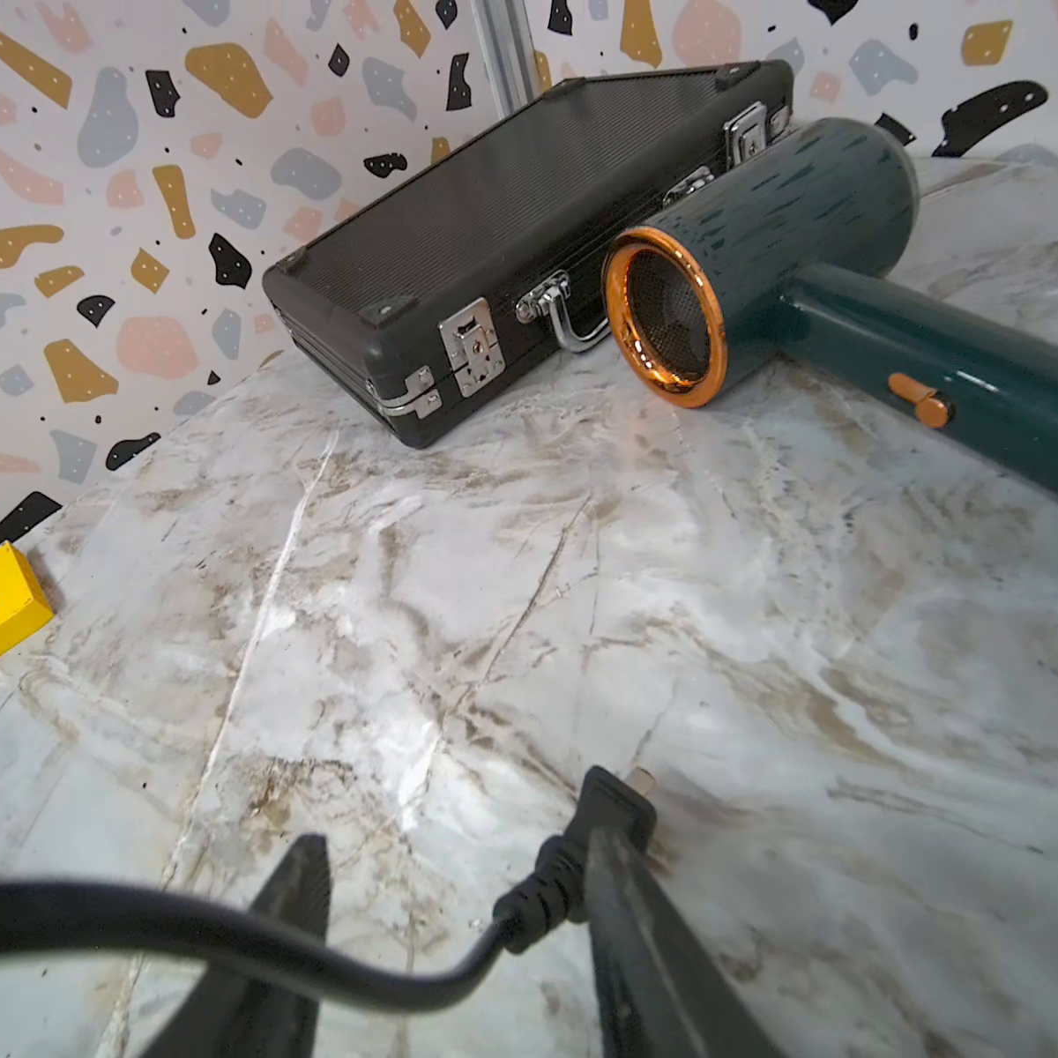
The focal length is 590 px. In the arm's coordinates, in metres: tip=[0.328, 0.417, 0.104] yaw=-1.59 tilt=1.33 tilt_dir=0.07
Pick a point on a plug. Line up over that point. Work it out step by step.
Plug: pixel (545, 897)
Going straight down, the gripper lands at: (573, 1001)
Error right in the picture ≈ 0.004 m
Error up in the picture ≈ 0.009 m
Picture right, in the arm's axes = (cos(yaw), sin(yaw)) = (cos(-1.59), sin(-1.59)) = (-0.019, -1.000)
Picture up, in the arm's axes = (-sin(yaw), cos(yaw)) = (1.000, -0.019)
Move = error right × picture right + error up × picture up = 0.004 × (-0.019, -1.000) + 0.009 × (1.000, -0.019) = (0.009, -0.004) m
New position = tip + move = (0.328, 0.417) + (0.009, -0.004) = (0.337, 0.413) m
Length of the move = √(0.009² + (-0.004)²) = 0.010 m
Already lined up (within 0.02 m)? 0.010 < 0.02, so yes
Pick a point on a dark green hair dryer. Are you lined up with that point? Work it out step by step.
Dark green hair dryer: pixel (745, 273)
Going straight down, the gripper lands at: (573, 1001)
Error right in the picture ≈ 0.105 m
Error up in the picture ≈ 0.188 m
Picture right, in the arm's axes = (cos(yaw), sin(yaw)) = (cos(-1.59), sin(-1.59)) = (-0.019, -1.000)
Picture up, in the arm's axes = (-sin(yaw), cos(yaw)) = (1.000, -0.019)
Move = error right × picture right + error up × picture up = 0.105 × (-0.019, -1.000) + 0.188 × (1.000, -0.019) = (0.186, -0.109) m
New position = tip + move = (0.328, 0.417) + (0.186, -0.109) = (0.514, 0.308) m
Length of the move = √(0.186² + (-0.109)²) = 0.216 m
Lined up (within 0.02 m)? 0.216 ≥ 0.02, so no
